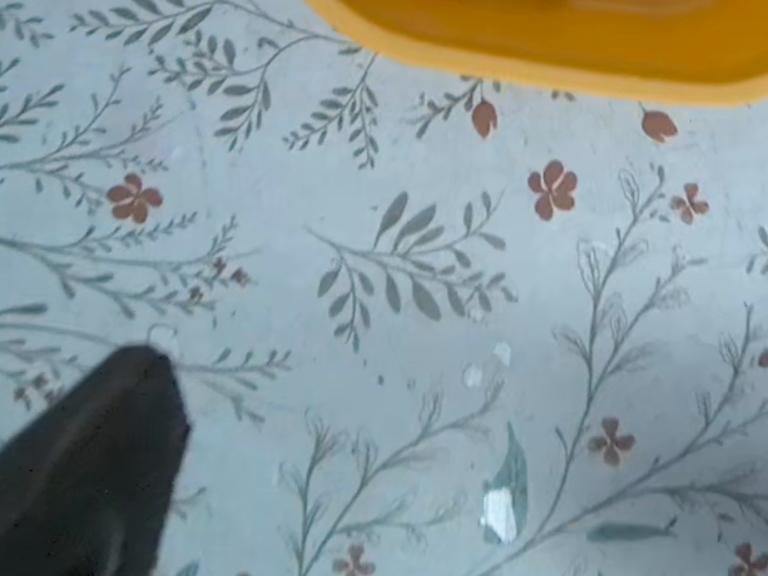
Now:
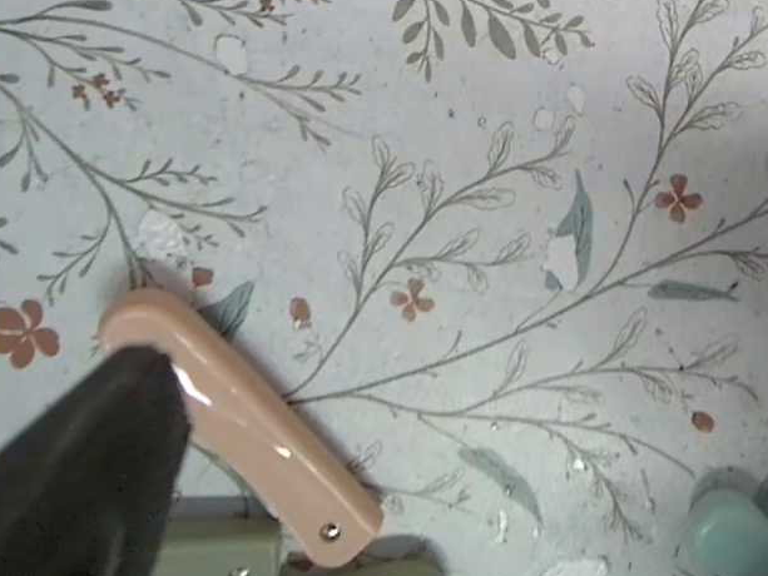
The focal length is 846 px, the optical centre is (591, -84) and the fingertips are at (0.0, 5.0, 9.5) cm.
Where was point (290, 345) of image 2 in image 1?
out of view
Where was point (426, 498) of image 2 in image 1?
out of view
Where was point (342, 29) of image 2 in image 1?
[270, 308]
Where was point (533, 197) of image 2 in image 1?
[467, 453]
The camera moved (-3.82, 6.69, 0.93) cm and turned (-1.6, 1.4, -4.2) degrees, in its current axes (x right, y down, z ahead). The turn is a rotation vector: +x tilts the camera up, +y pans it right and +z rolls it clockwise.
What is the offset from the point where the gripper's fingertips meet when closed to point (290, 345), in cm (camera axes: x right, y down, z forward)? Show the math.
Same point in image 1: out of view, so can't triangulate
Estimated depth: about 25.1 cm
Right of the camera: about -8.9 cm
Down from the camera: about 11.9 cm
Offset = (right, down, depth) - fingertips = (-8.9, 11.9, 25.1) - (0.0, 5.0, 9.5) = (-8.9, 6.9, 15.6) cm
Would closing now pinch that exact spot? no
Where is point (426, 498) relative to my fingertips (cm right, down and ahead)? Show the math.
Same point in image 1: out of view, so can't triangulate
Estimated depth: about 25.8 cm
Right of the camera: about -5.0 cm
Down from the camera: about 16.7 cm
Offset = (right, down, depth) - fingertips = (-5.0, 16.7, 25.8) - (0.0, 5.0, 9.5) = (-5.0, 11.7, 16.3) cm
Would closing now pinch that exact spot? no
